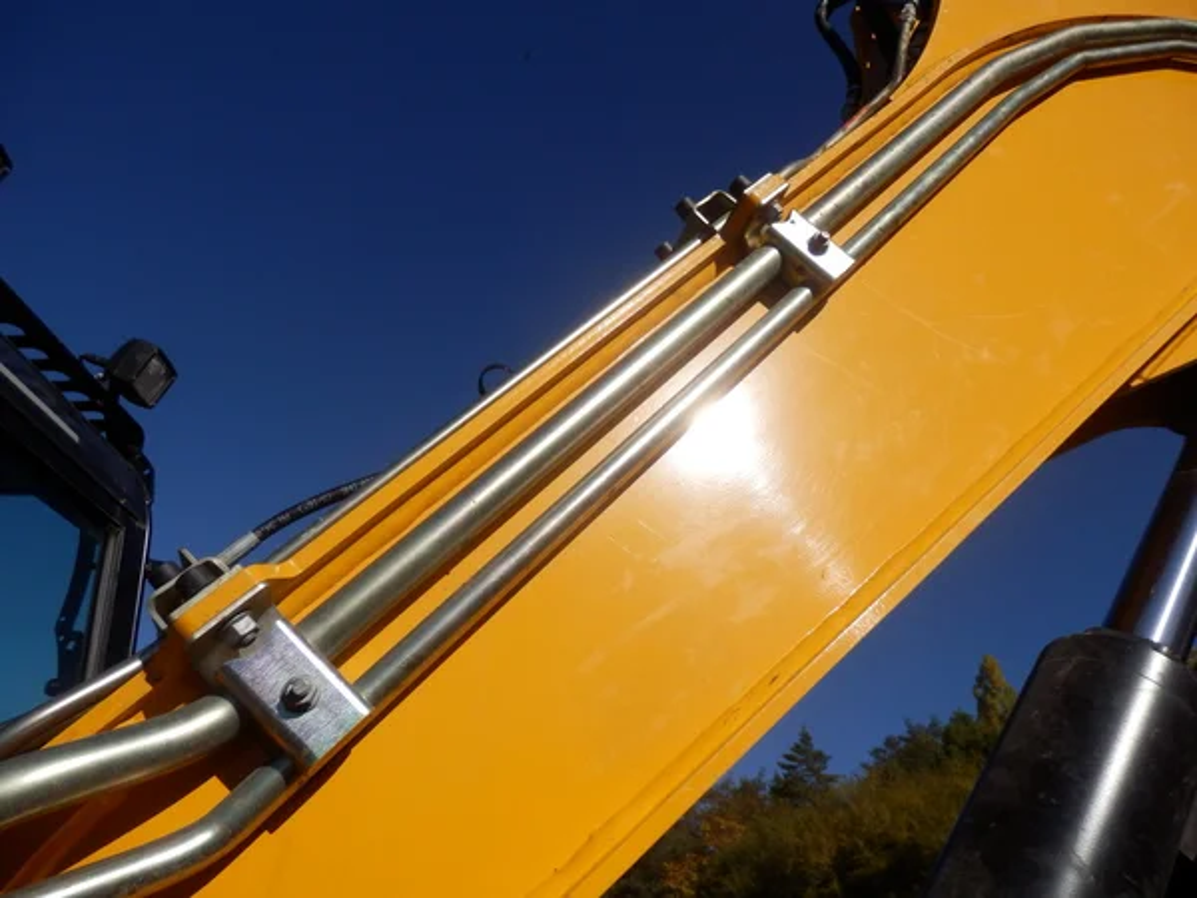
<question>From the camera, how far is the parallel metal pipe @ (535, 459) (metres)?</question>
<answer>1.815 m.</answer>
